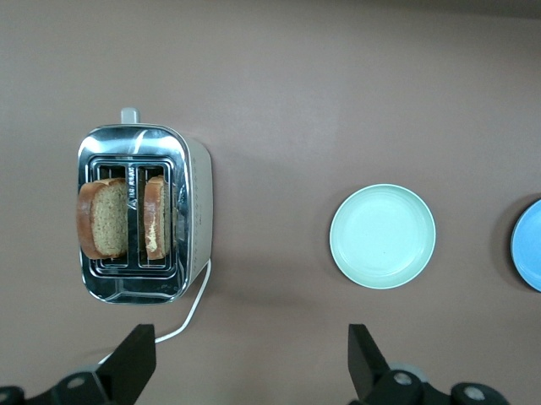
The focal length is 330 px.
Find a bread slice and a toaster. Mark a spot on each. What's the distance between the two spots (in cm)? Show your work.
Bread slice: pixel (102, 204), depth ~ 41.7 cm
Toaster: pixel (133, 151), depth ~ 43.2 cm
Offset across the image ~ 7.8 cm
Depth offset = 43.2 - 41.7 = 1.5 cm
Distance = sqrt(offset across the image**2 + depth offset**2) = sqrt(7.8**2 + 1.5**2) = 7.9 cm
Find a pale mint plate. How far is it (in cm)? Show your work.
Location: (384, 227)
Edges: (345, 274), (420, 199)
Apparent size = sqrt((420 - 345)**2 + (274 - 199)**2) = 106 px
True size ~ 19.9 cm
Depth = focal length * true size / apparent size = 330 * 19.9 / 106 = 62.0 cm
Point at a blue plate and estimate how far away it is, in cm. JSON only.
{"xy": [527, 232], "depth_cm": 62.2}
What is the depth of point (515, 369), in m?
0.658
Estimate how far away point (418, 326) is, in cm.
64.9
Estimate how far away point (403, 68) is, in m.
0.602
